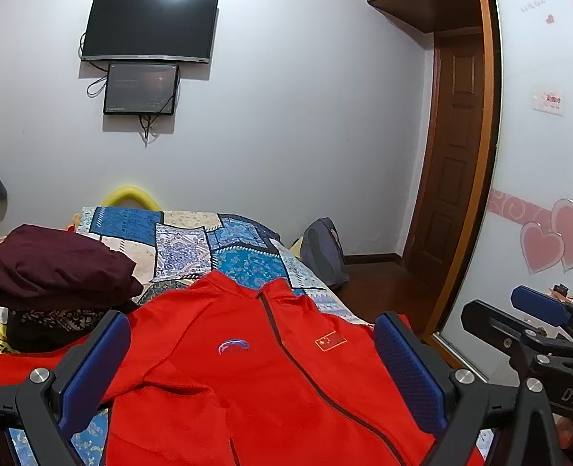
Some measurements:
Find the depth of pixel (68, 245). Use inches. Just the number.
17.2

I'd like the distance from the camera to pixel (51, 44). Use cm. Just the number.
92.9

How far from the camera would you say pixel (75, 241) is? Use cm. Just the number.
46.9

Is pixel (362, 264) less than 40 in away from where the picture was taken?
no

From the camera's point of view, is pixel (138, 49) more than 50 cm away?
yes

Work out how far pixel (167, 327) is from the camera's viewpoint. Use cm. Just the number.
46.1

